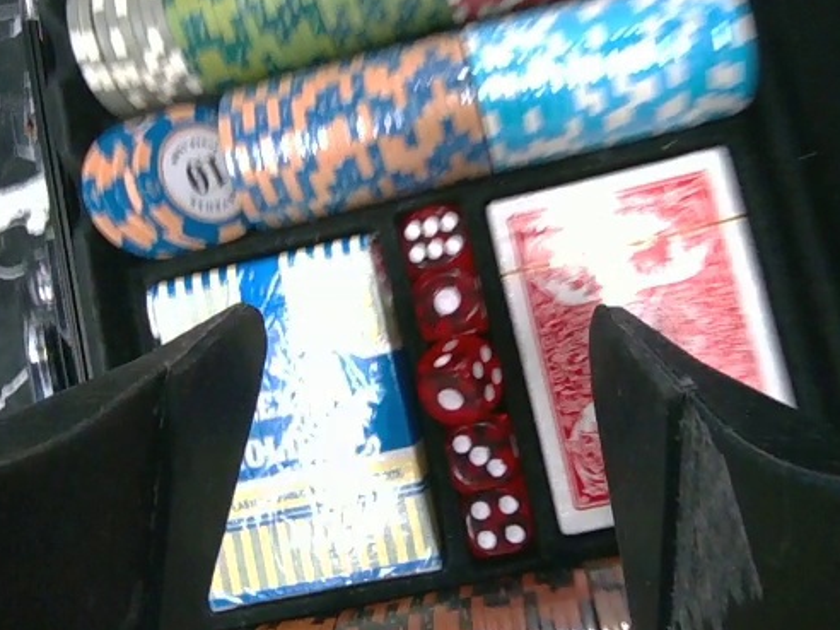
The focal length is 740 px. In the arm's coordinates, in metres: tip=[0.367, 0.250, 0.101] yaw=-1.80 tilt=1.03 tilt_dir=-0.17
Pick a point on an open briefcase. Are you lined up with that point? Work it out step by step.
Open briefcase: pixel (69, 277)
Spot straight below the gripper: (448, 326)
Gap right in the picture ≈ -0.104 m
Gap up in the picture ≈ 0.014 m
Picture right, in the arm's axes = (cos(yaw), sin(yaw)) = (cos(-1.80), sin(-1.80)) = (-0.227, -0.974)
Picture up, in the arm's axes = (-sin(yaw), cos(yaw)) = (0.974, -0.227)
Move = gap right × picture right + gap up × picture up = -0.104 × (-0.227, -0.974) + 0.014 × (0.974, -0.227) = (0.037, 0.098) m
New position = tip + move = (0.367, 0.250) + (0.037, 0.098) = (0.404, 0.348) m
Distance to move = √(0.037² + 0.098²) = 0.105 m
Lined up (within 0.02 m)? 0.105 ≥ 0.02, so no
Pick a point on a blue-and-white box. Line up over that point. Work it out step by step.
Blue-and-white box: pixel (309, 414)
Spot straight below the gripper: (448, 326)
Gap right in the picture ≈ -0.038 m
Gap up in the picture ≈ -0.023 m
Picture right, in the arm's axes = (cos(yaw), sin(yaw)) = (cos(-1.80), sin(-1.80)) = (-0.227, -0.974)
Picture up, in the arm's axes = (-sin(yaw), cos(yaw)) = (0.974, -0.227)
Move = gap right × picture right + gap up × picture up = -0.038 × (-0.227, -0.974) + (-0.023) × (0.974, -0.227) = (-0.014, 0.042) m
New position = tip + move = (0.367, 0.250) + (-0.014, 0.042) = (0.353, 0.292) m
Distance to move = √((-0.014)² + 0.042²) = 0.044 m
Lined up already (within 0.02 m)? 0.044 ≥ 0.02, so no
